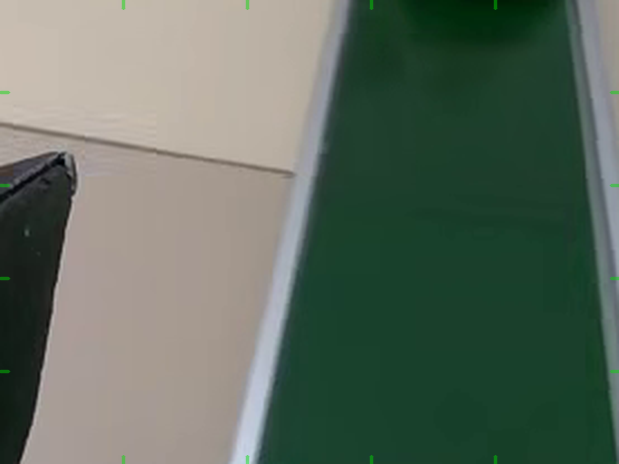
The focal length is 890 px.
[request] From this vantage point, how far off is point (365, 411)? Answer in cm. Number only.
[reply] 20.7
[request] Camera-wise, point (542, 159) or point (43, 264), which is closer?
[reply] point (43, 264)
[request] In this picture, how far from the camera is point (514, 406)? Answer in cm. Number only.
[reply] 20.8
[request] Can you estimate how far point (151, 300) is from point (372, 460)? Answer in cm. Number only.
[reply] 13.8
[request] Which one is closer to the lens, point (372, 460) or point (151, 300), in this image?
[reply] point (372, 460)
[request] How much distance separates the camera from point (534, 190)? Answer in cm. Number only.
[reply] 25.8
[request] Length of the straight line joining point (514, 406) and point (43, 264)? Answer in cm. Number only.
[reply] 14.0
